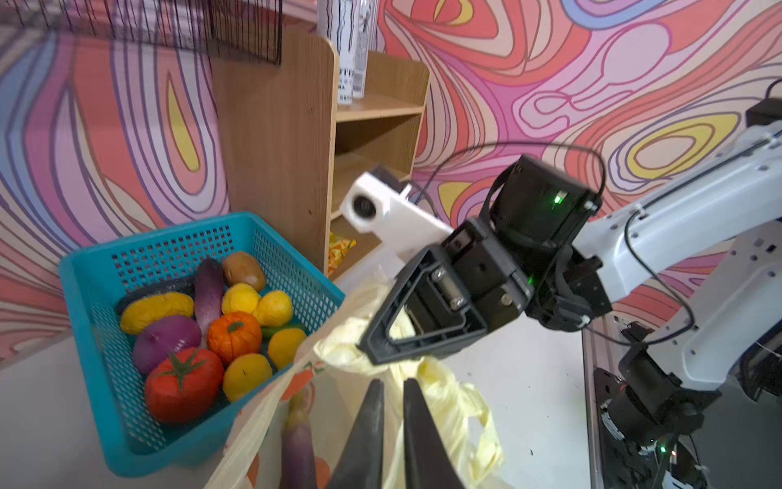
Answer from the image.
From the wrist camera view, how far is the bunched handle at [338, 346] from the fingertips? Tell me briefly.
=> 5.2 cm, roughly.
